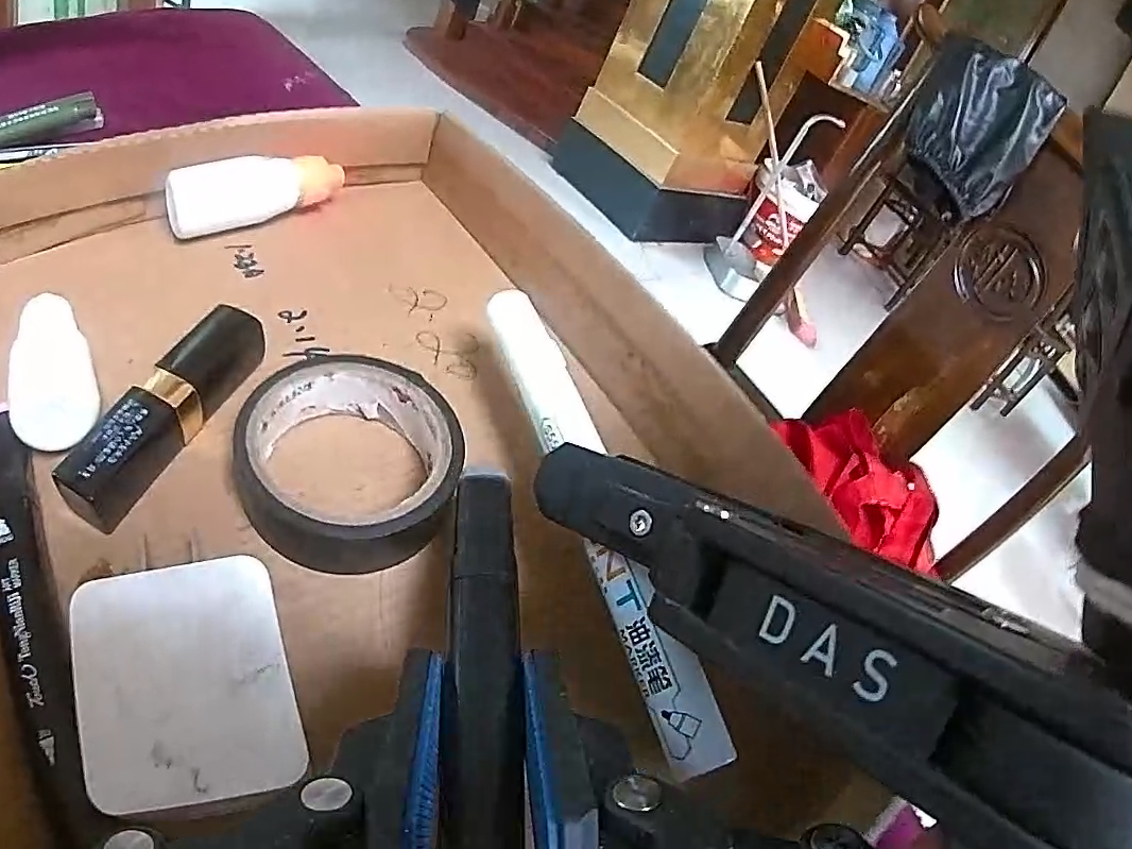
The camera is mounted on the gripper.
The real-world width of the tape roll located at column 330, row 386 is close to 5.6 centimeters.
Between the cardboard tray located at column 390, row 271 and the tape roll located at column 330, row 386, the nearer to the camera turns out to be the tape roll.
